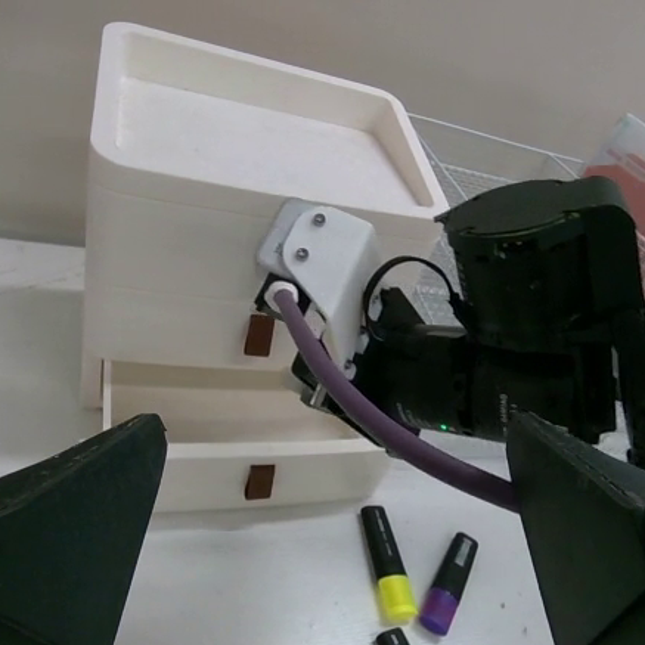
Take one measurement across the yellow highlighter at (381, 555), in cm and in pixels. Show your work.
True span: about 10.6 cm
Edges: (366, 506), (404, 623)
Span in the image = sqrt((404 - 366)^2 + (623 - 506)^2) = 123 px
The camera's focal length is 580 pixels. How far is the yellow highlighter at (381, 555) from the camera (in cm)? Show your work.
Depth = focal length * true span / span in the image = 580 * 10.6 / 123 = 50.0 cm
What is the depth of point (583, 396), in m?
0.236
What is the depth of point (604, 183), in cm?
21.8
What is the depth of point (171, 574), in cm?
44.0
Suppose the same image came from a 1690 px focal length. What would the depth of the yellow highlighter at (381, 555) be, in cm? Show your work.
Depth = focal length * true span / span in the image = 1690 * 10.6 / 123 = 145.6 cm
